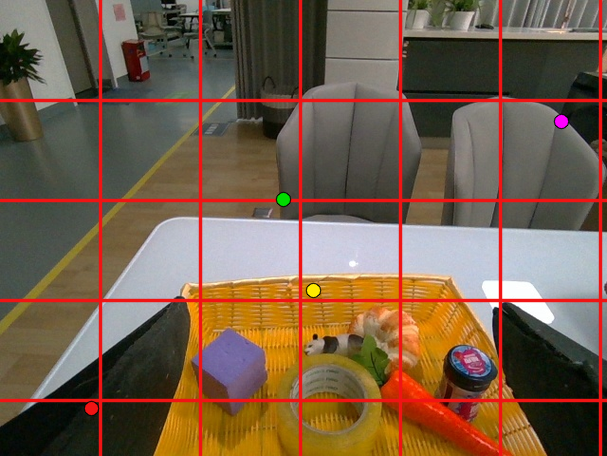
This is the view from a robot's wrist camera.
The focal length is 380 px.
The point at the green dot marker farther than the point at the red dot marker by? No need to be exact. approx. 1.22 meters
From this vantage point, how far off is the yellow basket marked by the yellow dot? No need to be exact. approx. 0.53 meters
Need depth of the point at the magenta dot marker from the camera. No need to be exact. approx. 1.07 meters
